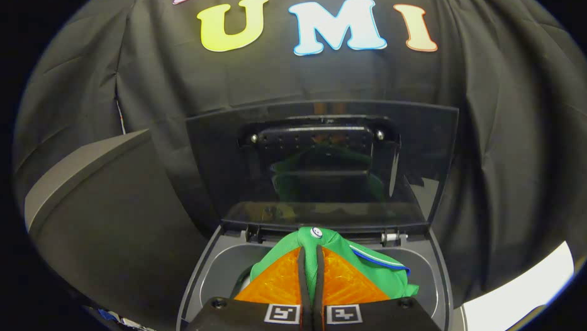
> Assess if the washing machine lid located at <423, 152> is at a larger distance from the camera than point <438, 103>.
No
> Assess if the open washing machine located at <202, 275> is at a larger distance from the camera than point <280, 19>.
No
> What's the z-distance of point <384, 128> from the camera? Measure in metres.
0.222 m
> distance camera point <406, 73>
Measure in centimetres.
66.2 cm
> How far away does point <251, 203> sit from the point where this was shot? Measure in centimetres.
30.8 cm
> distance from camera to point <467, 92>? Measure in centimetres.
53.2 cm
